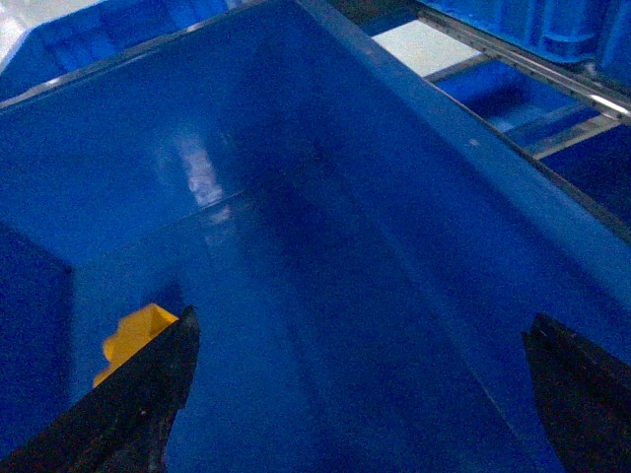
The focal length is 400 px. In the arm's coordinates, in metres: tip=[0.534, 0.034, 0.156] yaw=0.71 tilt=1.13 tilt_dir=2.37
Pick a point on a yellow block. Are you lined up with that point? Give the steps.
Yellow block: pixel (141, 325)
Going straight down, the gripper lands at: (403, 438)
Gap right in the picture ≈ -0.193 m
Gap up in the picture ≈ 0.088 m
Picture right, in the arm's axes = (cos(yaw), sin(yaw)) = (cos(0.71), sin(0.71)) = (0.758, 0.652)
Picture up, in the arm's axes = (-sin(yaw), cos(yaw)) = (-0.652, 0.758)
Move = gap right * picture right + gap up * picture up = -0.193 * (0.758, 0.652) + 0.088 * (-0.652, 0.758) = (-0.204, -0.059) m
New position = tip + move = (0.534, 0.034) + (-0.204, -0.059) = (0.330, -0.025) m
Distance to move = sqrt((-0.204)^2 + (-0.059)^2) = 0.212 m
Lined up (within 0.02 m)? 0.212 >= 0.02, so no
